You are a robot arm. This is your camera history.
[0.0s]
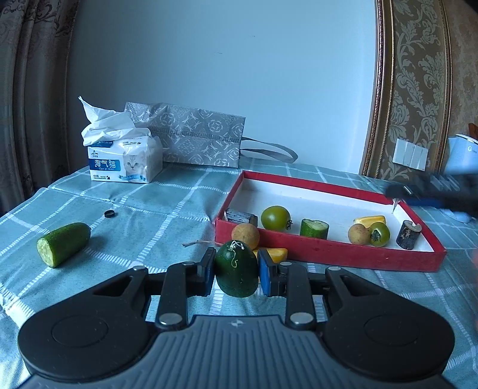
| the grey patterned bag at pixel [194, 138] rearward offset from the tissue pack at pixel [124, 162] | 12.4 cm |
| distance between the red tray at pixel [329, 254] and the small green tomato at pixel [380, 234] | 9.8 cm |
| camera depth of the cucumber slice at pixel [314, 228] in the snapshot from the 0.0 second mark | 22.4 cm |
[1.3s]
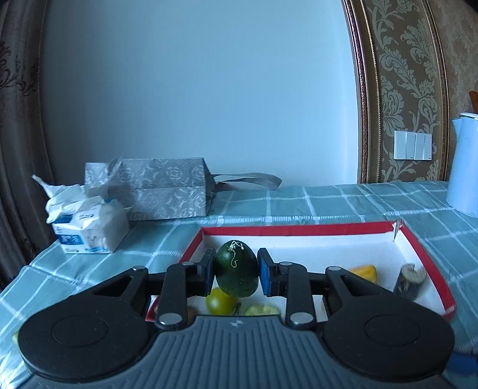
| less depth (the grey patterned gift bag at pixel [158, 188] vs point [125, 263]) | Point [125, 263] |
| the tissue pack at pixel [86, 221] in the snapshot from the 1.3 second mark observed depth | 31.5 cm |
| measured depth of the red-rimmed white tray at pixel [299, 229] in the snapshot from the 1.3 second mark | 31.5 cm |
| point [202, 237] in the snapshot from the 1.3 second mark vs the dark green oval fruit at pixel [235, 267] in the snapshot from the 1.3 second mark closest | The dark green oval fruit at pixel [235, 267] in the snapshot from the 1.3 second mark |
